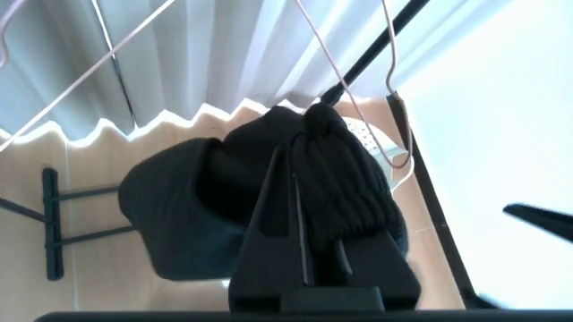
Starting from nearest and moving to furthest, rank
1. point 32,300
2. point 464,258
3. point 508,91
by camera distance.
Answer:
point 32,300
point 508,91
point 464,258

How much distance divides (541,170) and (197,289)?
1.420 m

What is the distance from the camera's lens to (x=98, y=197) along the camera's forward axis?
1144mm

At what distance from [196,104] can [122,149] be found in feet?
1.196

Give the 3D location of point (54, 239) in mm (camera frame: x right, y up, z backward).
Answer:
(-815, -282, -1032)

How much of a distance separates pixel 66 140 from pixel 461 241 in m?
1.886

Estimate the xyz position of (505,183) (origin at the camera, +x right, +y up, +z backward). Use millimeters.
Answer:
(957, -103, -1257)

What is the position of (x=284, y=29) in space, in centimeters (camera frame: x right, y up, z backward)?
(0.1, 45.0, -100.6)

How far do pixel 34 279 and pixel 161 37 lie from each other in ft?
3.068

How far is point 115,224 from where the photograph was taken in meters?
1.131

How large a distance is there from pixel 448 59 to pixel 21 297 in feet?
6.492

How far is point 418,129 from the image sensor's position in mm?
1645

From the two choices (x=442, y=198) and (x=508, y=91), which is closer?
(x=508, y=91)

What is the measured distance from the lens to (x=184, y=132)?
4.416 feet

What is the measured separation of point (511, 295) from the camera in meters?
1.309

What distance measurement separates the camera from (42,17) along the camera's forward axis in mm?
709

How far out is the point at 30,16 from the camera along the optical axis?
69.5 cm

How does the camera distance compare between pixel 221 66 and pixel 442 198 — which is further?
pixel 442 198

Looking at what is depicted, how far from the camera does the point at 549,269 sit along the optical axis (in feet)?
3.807

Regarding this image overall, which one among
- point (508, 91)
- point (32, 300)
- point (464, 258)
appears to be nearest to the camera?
point (32, 300)

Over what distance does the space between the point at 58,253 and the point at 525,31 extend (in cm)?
190.9

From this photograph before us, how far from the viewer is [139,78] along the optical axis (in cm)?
99.1
